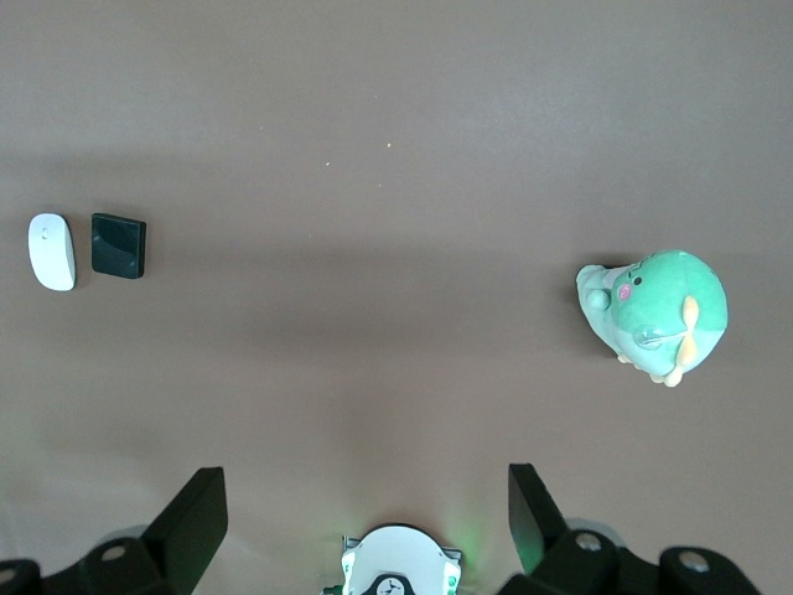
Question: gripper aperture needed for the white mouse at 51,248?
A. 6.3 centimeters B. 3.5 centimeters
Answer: A.

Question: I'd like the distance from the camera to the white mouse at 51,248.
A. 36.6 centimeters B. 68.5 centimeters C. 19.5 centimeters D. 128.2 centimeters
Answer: B.

